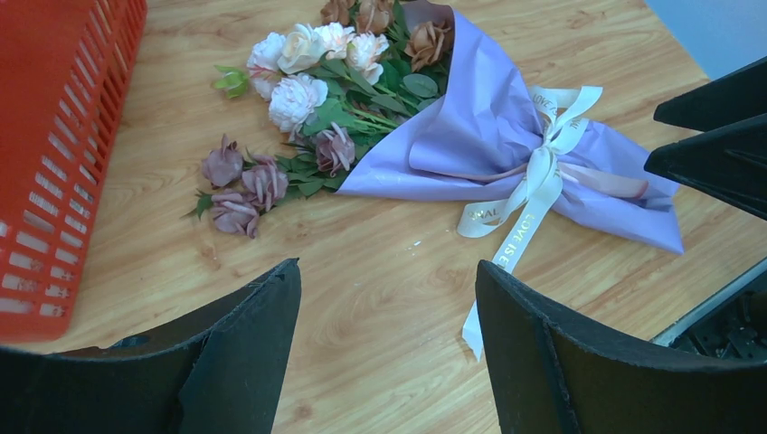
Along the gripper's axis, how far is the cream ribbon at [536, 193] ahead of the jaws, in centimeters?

Estimated 20.8 centimeters.

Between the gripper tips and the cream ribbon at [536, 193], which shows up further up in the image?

The cream ribbon at [536, 193] is further up in the image.

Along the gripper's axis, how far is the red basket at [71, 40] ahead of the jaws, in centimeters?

Estimated 21.2 centimeters.

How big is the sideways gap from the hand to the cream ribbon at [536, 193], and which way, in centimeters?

Estimate: 15.8 centimeters right.

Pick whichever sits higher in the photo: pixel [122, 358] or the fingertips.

The fingertips are higher in the photo.

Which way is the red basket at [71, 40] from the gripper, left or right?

Left, that's it.

